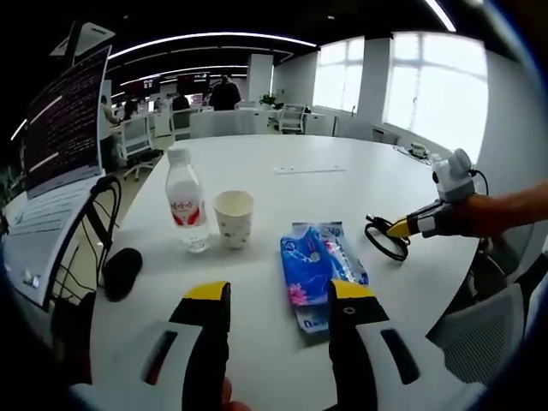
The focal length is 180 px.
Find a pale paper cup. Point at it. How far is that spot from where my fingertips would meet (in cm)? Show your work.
Where the fingertips would meet: pixel (275, 273), depth ~ 12.4 cm
Pale paper cup: pixel (233, 217), depth ~ 24.8 cm
Forward = object depth - fingertip depth = 24.8 - 12.4 = 12.4 cm
Right of the fingertips ~ -6.2 cm
Down from the fingertips ~ -3.1 cm
Total distance = sqrt(forward**2 + right**2 + down**2) = sqrt(12.4**2 + (-6.2)**2 + (-3.1)**2) = 14.2 cm
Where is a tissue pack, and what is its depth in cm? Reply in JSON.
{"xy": [318, 270], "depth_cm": 23.9}
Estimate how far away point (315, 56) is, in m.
3.560
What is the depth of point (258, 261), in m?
0.278
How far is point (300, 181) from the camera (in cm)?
53.7
